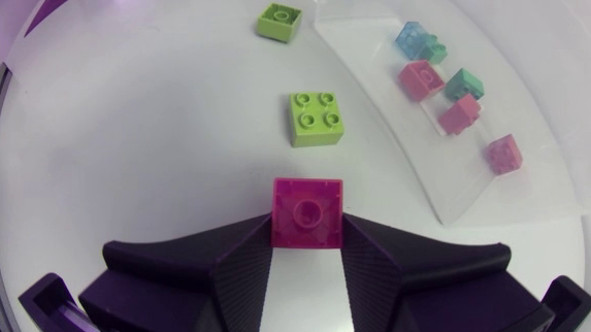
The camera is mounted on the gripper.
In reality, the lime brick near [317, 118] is 3cm wide.
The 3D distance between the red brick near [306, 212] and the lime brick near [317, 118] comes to 7cm.
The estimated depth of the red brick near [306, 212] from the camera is 10cm.
